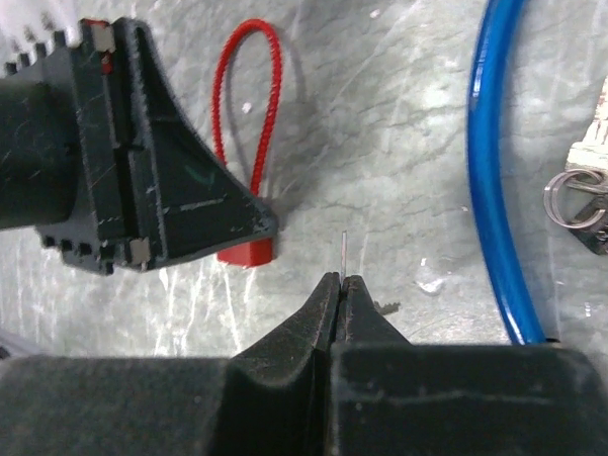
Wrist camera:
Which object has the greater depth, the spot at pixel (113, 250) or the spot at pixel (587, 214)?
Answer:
The spot at pixel (113, 250)
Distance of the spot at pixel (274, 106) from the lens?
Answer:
About 24.4 cm
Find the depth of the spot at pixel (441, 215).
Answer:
About 18.7 cm
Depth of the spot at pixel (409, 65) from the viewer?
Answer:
About 18.9 cm
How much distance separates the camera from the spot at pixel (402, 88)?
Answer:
About 19.3 cm
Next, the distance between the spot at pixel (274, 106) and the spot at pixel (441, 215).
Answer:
About 11.3 cm
